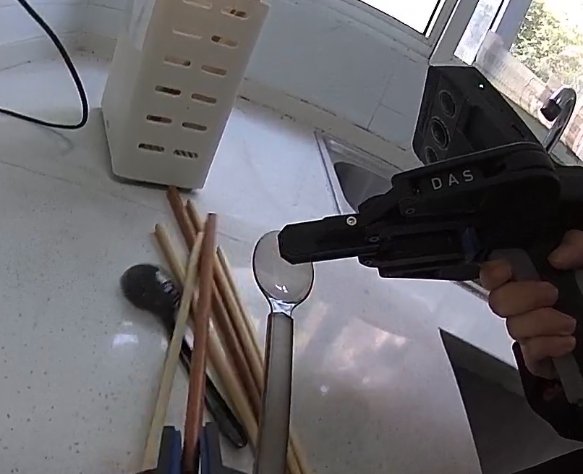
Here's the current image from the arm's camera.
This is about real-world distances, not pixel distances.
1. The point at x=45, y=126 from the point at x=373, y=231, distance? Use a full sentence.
The Euclidean distance from the point at x=45, y=126 to the point at x=373, y=231 measures 33.7 centimeters.
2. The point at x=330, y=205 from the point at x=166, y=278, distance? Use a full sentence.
The Euclidean distance from the point at x=330, y=205 to the point at x=166, y=278 measures 27.8 centimeters.
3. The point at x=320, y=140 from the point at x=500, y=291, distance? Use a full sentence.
The Euclidean distance from the point at x=320, y=140 to the point at x=500, y=291 measures 56.0 centimeters.
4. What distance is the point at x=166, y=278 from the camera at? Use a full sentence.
The estimated depth of the point at x=166, y=278 from the camera is 25.3 centimeters.
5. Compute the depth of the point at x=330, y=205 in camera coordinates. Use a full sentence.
The point at x=330, y=205 has a depth from the camera of 49.7 centimeters.
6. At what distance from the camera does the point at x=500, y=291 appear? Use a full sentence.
Seen from the camera, the point at x=500, y=291 lies at a depth of 22.7 centimeters.
